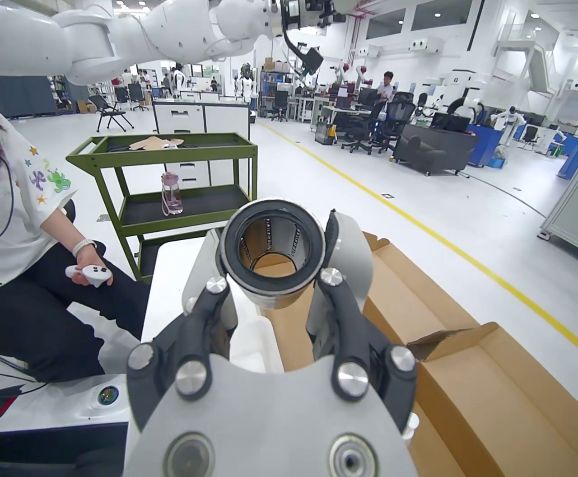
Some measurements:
For this image, determine the depth of the spot at pixel [385, 184].
=> 270.7 cm
Checking: how far is the spot at pixel [385, 184] from the spot at pixel [458, 91]?
=> 158.3 cm
Estimate how far the spot at pixel [88, 261] lies from the spot at pixel [333, 119] in the physical scene.
=> 454.1 cm
Can you tell how much farther the camera is from the spot at pixel [333, 119] than from the spot at pixel [188, 241]?
=> 352.2 cm
Hey, which is nearer the camera, the spot at pixel [179, 9] or the spot at pixel [458, 91]?
=> The spot at pixel [179, 9]
If you stretched a string from the spot at pixel [188, 241] straight to the spot at pixel [272, 26], how long would it be?
=> 58.6 cm
